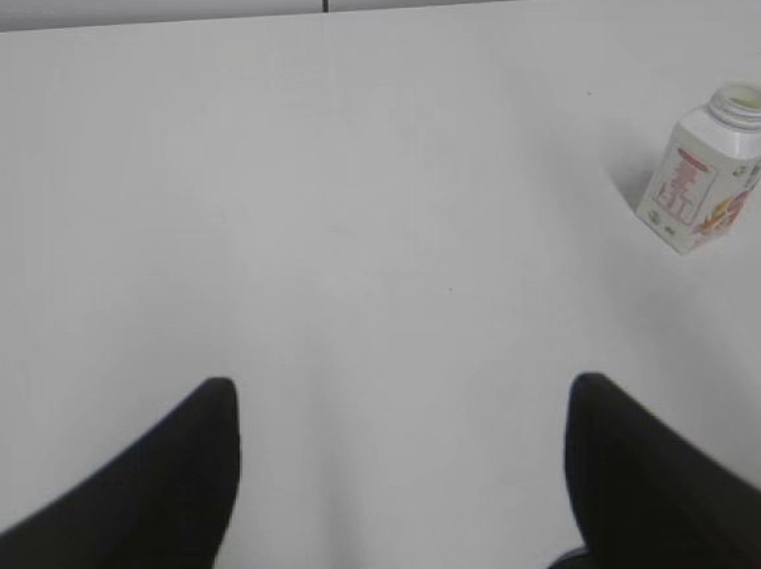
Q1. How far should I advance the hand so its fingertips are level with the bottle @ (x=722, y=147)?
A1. Around 27.8 cm

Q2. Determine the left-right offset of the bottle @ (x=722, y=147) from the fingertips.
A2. Right: 19.2 cm

